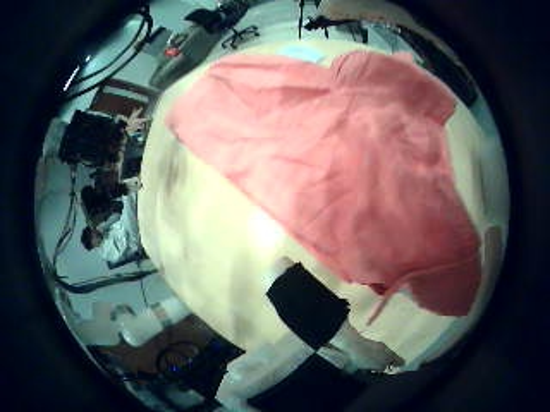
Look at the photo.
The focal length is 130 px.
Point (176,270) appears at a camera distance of 0.307 meters.
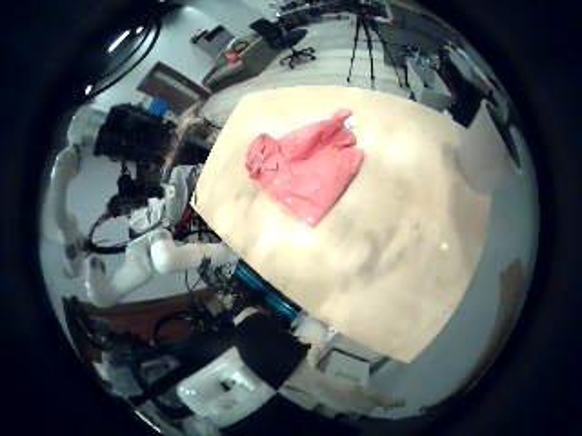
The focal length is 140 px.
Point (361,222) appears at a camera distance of 0.322 meters.
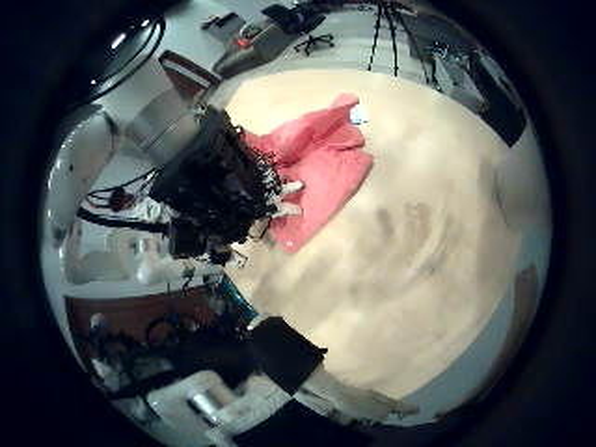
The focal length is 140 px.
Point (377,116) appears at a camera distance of 0.239 meters.
